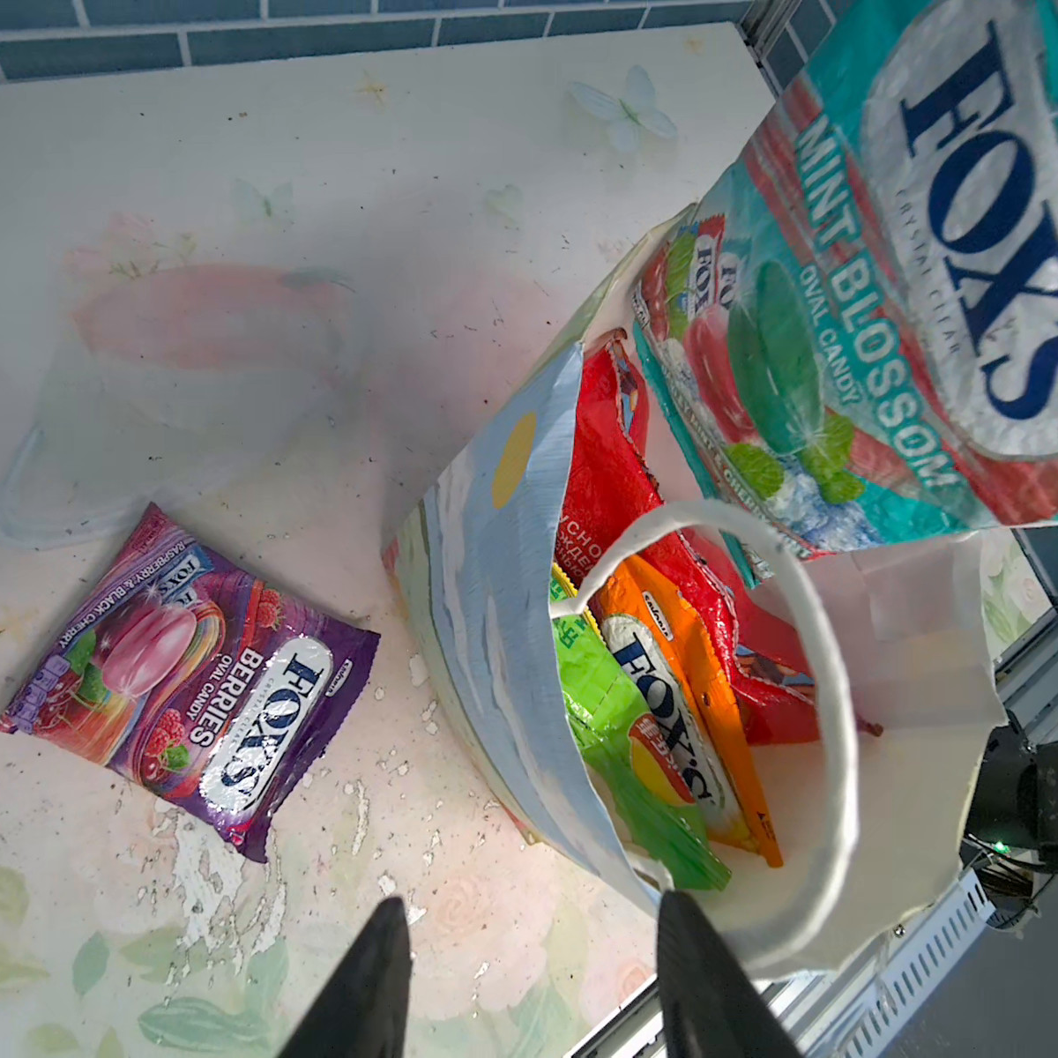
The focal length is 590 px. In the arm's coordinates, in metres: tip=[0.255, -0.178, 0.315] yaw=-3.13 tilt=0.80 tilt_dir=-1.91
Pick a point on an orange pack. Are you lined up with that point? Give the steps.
Orange pack: at (656, 637)
Where the gripper would land if it went straight down: (358, 801)
Error right in the picture ≈ 0.107 m
Error up in the picture ≈ 0.071 m
Picture right, in the arm's axes = (cos(yaw), sin(yaw)) = (cos(-3.13), sin(-3.13)) = (-1.000, -0.012)
Picture up, in the arm's axes = (-sin(yaw), cos(yaw)) = (0.012, -1.000)
Move = error right × picture right + error up × picture up = 0.107 × (-1.000, -0.012) + 0.071 × (0.012, -1.000) = (-0.106, -0.072) m
Target = tip + move = (0.255, -0.178) + (-0.106, -0.072) = (0.149, -0.250) m
Distance to move = √((-0.106)² + (-0.072)²) = 0.128 m
Lined up (within 0.02 m)? 0.128 ≥ 0.02, so no
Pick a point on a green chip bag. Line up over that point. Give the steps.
Green chip bag: at (621, 743)
Where the gripper would land if it went straight down: (358, 801)
Error right in the picture ≈ 0.090 m
Error up in the picture ≈ 0.029 m
Picture right, in the arm's axes = (cos(yaw), sin(yaw)) = (cos(-3.13), sin(-3.13)) = (-1.000, -0.012)
Picture up, in the arm's axes = (-sin(yaw), cos(yaw)) = (0.012, -1.000)
Move = error right × picture right + error up × picture up = 0.090 × (-1.000, -0.012) + 0.029 × (0.012, -1.000) = (-0.090, -0.030) m
Target = tip + move = (0.255, -0.178) + (-0.090, -0.030) = (0.165, -0.208) m
Distance to move = √((-0.090)² + (-0.030)²) = 0.095 m
Lined up before moving (within 0.02 m)? 0.095 ≥ 0.02, so no
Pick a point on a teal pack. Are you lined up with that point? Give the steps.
Teal pack: at (915, 365)
Where the gripper would land if it went straight down: (358, 801)
Error right in the picture ≈ 0.103 m
Error up in the picture ≈ 0.113 m
Picture right, in the arm's axes = (cos(yaw), sin(yaw)) = (cos(-3.13), sin(-3.13)) = (-1.000, -0.012)
Picture up, in the arm's axes = (-sin(yaw), cos(yaw)) = (0.012, -1.000)
Move = error right × picture right + error up × picture up = 0.103 × (-1.000, -0.012) + 0.113 × (0.012, -1.000) = (-0.102, -0.114) m
Target = tip + move = (0.255, -0.178) + (-0.102, -0.114) = (0.153, -0.292) m
Distance to move = √((-0.102)² + (-0.114)²) = 0.153 m
Lined up (within 0.02 m)? 0.153 ≥ 0.02, so no
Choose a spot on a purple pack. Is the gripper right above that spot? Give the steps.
Purple pack: at (197, 681)
Where the gripper would land if it went straight down: (358, 801)
Error right in the picture ≈ -0.093 m
Error up in the picture ≈ 0.063 m
Picture right, in the arm's axes = (cos(yaw), sin(yaw)) = (cos(-3.13), sin(-3.13)) = (-1.000, -0.012)
Picture up, in the arm's axes = (-sin(yaw), cos(yaw)) = (0.012, -1.000)
Move = error right × picture right + error up × picture up = -0.093 × (-1.000, -0.012) + 0.063 × (0.012, -1.000) = (0.094, -0.062) m
Target = tip + move = (0.255, -0.178) + (0.094, -0.062) = (0.349, -0.240) m
Distance to move = √(0.094² + (-0.062)²) = 0.113 m
Lined up (within 0.02 m)? 0.113 ≥ 0.02, so no
